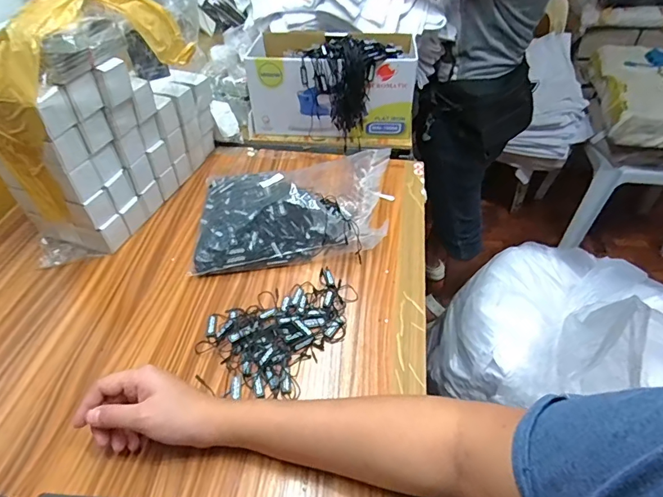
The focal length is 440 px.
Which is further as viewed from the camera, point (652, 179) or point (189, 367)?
point (652, 179)

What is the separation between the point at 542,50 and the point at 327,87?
138.1 cm

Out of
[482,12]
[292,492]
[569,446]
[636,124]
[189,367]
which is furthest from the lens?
[636,124]

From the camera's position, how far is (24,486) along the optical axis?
38.0cm

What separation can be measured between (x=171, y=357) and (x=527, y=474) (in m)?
0.364

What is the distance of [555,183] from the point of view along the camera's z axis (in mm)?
1972

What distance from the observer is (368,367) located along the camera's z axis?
0.468 metres

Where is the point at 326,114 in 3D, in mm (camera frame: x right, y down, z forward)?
(-9, -225, 733)

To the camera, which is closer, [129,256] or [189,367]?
[189,367]

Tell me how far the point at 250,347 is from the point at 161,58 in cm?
37.3

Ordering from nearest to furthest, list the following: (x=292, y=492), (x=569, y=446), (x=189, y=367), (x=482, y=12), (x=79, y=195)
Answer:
1. (x=569, y=446)
2. (x=292, y=492)
3. (x=189, y=367)
4. (x=79, y=195)
5. (x=482, y=12)

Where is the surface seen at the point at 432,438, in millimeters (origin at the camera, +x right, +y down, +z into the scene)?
(76, 143, 328)

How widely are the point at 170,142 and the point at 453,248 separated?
898 millimetres

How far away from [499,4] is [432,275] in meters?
1.036

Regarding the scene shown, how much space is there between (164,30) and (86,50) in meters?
0.125

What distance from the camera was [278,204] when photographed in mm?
589

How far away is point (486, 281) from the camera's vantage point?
1.055 meters

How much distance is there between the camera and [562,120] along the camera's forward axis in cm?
159.5

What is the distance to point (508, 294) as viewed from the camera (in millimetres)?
1033

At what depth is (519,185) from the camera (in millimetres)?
1847

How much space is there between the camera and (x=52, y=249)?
0.587m

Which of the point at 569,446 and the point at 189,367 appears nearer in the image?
the point at 569,446

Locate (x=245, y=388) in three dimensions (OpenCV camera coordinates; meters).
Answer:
(-0.088, 0.144, 0.447)
